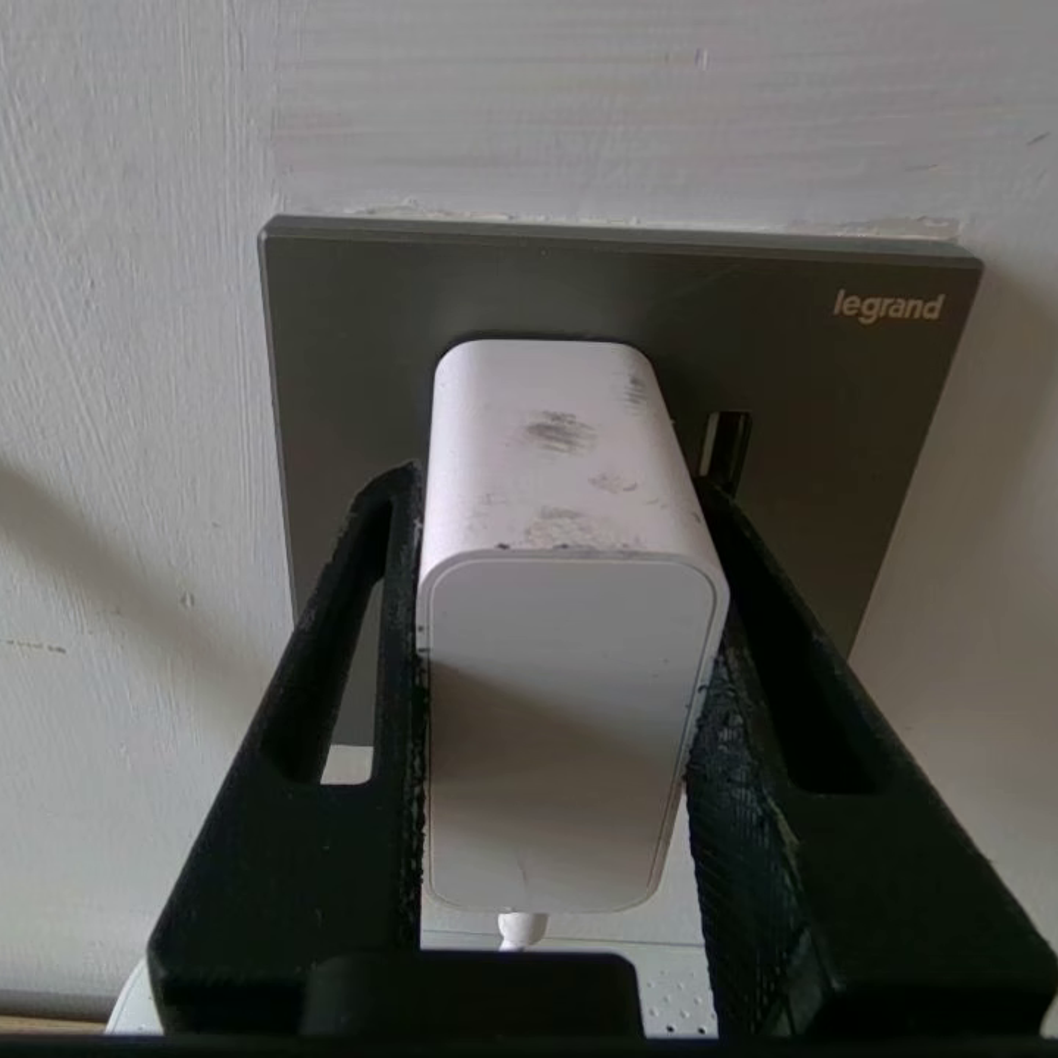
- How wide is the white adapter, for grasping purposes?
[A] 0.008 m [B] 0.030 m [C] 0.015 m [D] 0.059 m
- B
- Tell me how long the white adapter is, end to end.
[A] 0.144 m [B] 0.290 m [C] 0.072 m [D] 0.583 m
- C
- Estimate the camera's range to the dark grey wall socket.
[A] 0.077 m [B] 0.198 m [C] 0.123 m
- C
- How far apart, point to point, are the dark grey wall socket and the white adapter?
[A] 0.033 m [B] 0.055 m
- B
